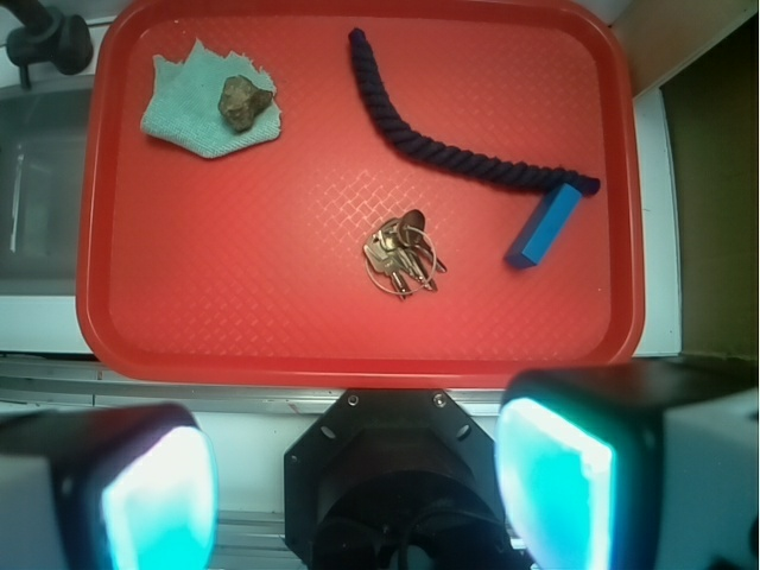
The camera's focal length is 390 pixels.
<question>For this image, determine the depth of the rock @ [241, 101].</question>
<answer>10.1 in</answer>
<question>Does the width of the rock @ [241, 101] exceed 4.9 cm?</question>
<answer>no</answer>
